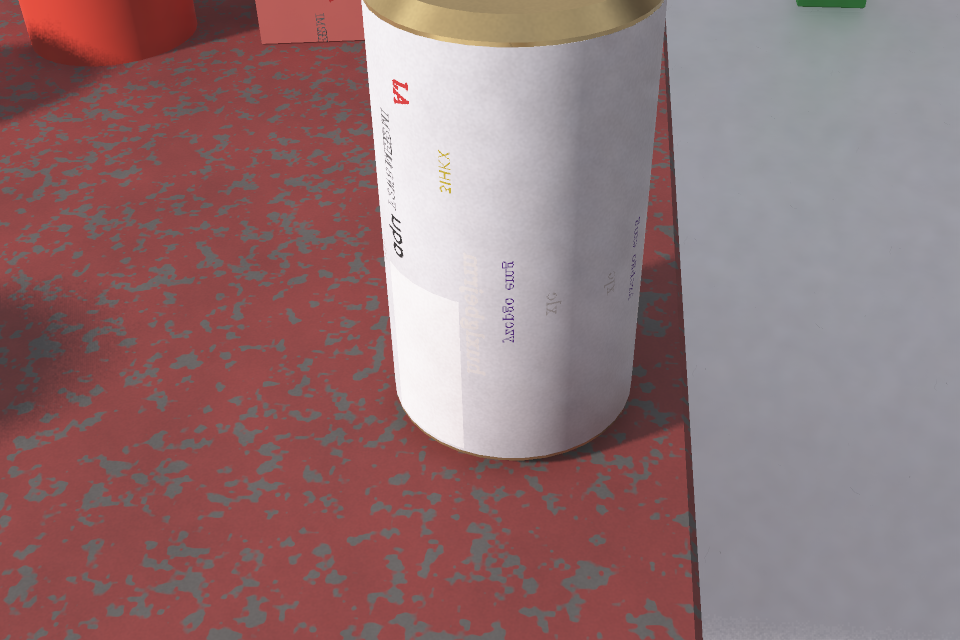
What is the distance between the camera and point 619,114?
221 millimetres

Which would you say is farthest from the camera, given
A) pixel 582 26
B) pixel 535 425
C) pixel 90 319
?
pixel 90 319

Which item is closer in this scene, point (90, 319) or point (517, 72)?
point (517, 72)

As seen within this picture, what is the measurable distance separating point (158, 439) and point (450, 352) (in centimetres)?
9.0

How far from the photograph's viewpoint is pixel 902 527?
1235mm

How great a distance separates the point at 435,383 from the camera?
26.6 centimetres

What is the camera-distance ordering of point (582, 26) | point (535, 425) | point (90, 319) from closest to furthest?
point (582, 26) → point (535, 425) → point (90, 319)

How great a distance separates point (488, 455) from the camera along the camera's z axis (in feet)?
0.899

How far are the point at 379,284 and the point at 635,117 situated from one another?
137mm

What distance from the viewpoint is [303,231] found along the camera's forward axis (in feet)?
1.204

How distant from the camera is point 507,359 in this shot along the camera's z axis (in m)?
0.253

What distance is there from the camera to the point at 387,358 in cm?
31.3

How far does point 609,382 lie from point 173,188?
7.85 inches

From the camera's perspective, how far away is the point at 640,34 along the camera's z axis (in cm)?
21.4

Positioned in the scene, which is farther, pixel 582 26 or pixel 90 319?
pixel 90 319

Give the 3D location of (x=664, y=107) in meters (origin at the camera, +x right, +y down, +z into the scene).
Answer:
(0.075, -0.087, 0.434)

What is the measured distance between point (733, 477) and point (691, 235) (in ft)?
1.743

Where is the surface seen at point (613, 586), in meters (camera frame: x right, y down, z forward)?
(0.031, 0.062, 0.247)

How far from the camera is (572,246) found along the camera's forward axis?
235 mm

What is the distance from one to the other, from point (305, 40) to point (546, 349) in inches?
11.39

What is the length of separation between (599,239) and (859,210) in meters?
1.651

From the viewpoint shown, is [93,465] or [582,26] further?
[93,465]

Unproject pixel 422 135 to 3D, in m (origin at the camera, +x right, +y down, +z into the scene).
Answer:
(-0.012, -0.039, 0.223)
